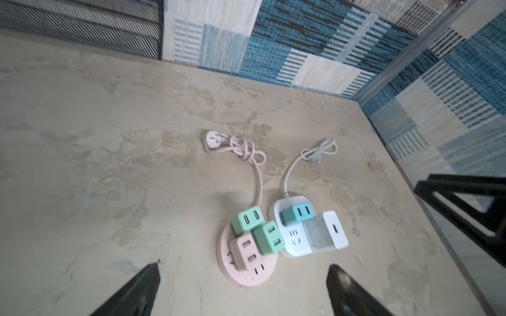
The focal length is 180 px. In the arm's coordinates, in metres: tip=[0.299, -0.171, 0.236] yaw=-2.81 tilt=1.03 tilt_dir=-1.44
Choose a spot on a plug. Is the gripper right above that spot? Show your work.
Plug: pixel (248, 220)
Where the gripper would land: (197, 261)
Offset right in the image ~ 0.063 m
Offset up in the image ~ 0.049 m
Image right, in the arm's axes = (cos(yaw), sin(yaw)) = (cos(-2.81), sin(-2.81)) = (-0.946, -0.326)
Image up, in the arm's axes = (-sin(yaw), cos(yaw)) = (0.326, -0.946)
Move = offset right * image right + offset up * image up = 0.063 * (-0.946, -0.326) + 0.049 * (0.326, -0.946) = (-0.044, -0.067) m
Target = tip + move = (0.299, -0.171) + (-0.044, -0.067) = (0.255, -0.238) m
Length of the move = sqrt((-0.044)**2 + (-0.067)**2) = 0.080 m
Lined up (within 0.02 m)? 0.080 >= 0.02, so no
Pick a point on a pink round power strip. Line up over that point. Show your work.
Pink round power strip: pixel (250, 278)
Where the gripper would land: (197, 261)
Offset right in the image ~ 0.080 m
Offset up in the image ~ -0.022 m
Image right, in the arm's axes = (cos(yaw), sin(yaw)) = (cos(-2.81), sin(-2.81)) = (-0.946, -0.326)
Image up, in the arm's axes = (-sin(yaw), cos(yaw)) = (0.326, -0.946)
Move = offset right * image right + offset up * image up = 0.080 * (-0.946, -0.326) + (-0.022) * (0.326, -0.946) = (-0.083, -0.005) m
Target = tip + move = (0.299, -0.171) + (-0.083, -0.005) = (0.216, -0.176) m
Length of the move = sqrt((-0.083)**2 + (-0.005)**2) = 0.083 m
Lined up before the move (within 0.02 m)? 0.083 >= 0.02, so no
